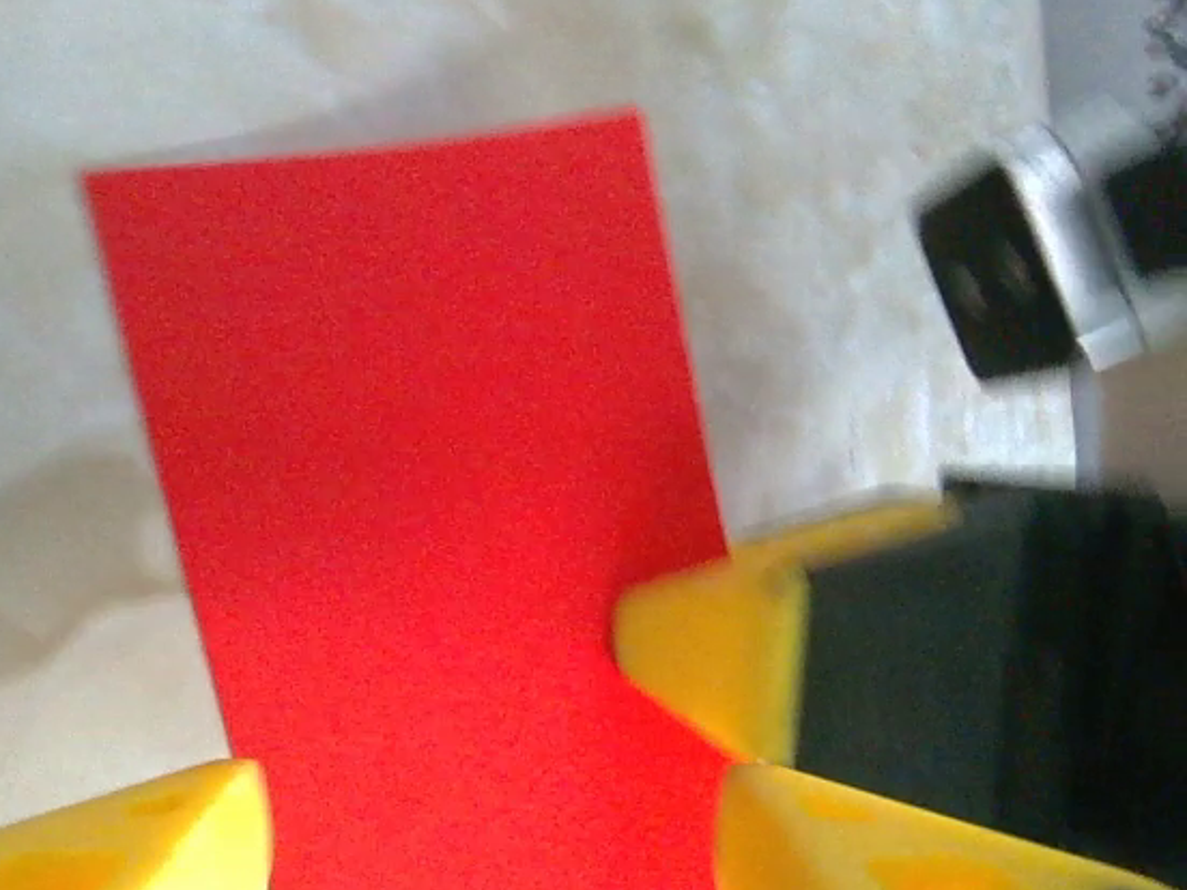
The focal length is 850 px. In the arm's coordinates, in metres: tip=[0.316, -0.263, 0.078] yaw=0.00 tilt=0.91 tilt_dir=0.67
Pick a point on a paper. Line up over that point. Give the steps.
Paper: pixel (416, 450)
Spot straight below the gripper: (219, 719)
Error right in the picture ≈ 0.031 m
Error up in the picture ≈ 0.046 m
Picture right, in the arm's axes = (cos(yaw), sin(yaw)) = (cos(0.00), sin(0.00)) = (1.000, 0.000)
Picture up, in the arm's axes = (-sin(yaw), cos(yaw)) = (0.000, 1.000)
Move = error right * picture right + error up * picture up = 0.031 * (1.000, 0.000) + 0.046 * (0.000, 1.000) = (0.031, 0.046) m
Target = tip + move = (0.316, -0.263) + (0.031, 0.046) = (0.347, -0.217) m
Length of the move = sqrt(0.031^2 + 0.046^2) = 0.055 m
Lined up before moving (within 0.02 m)? 0.055 >= 0.02, so no
